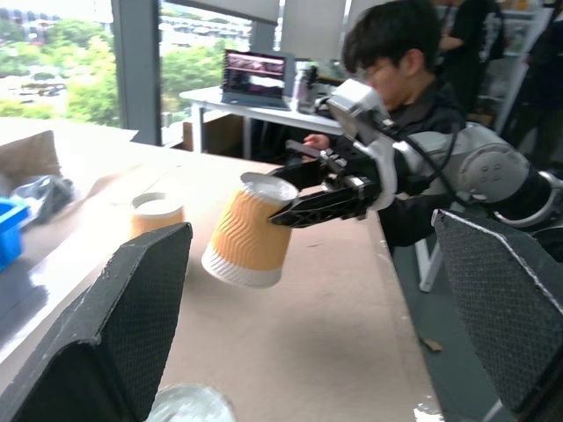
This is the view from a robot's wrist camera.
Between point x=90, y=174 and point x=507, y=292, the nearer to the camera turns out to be point x=507, y=292.
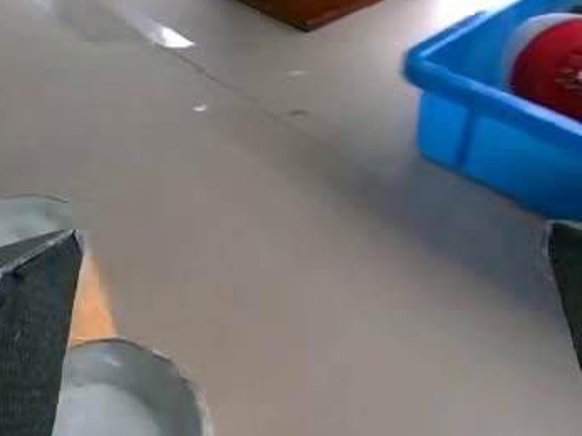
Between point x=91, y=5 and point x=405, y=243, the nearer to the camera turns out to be point x=405, y=243.
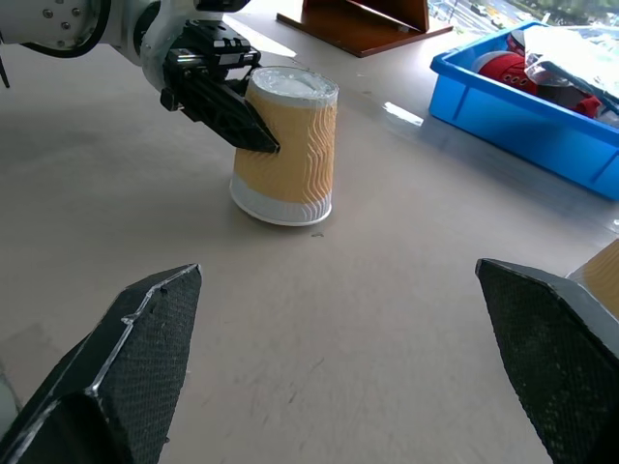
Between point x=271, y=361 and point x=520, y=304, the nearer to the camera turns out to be point x=520, y=304.
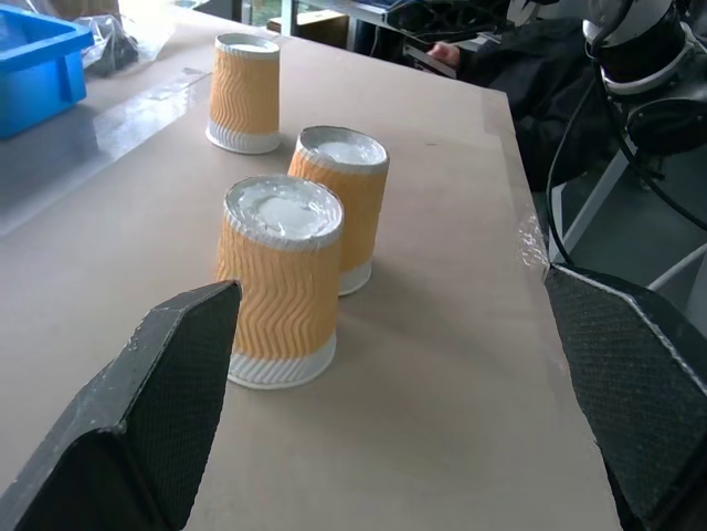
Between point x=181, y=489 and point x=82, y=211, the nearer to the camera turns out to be point x=181, y=489.
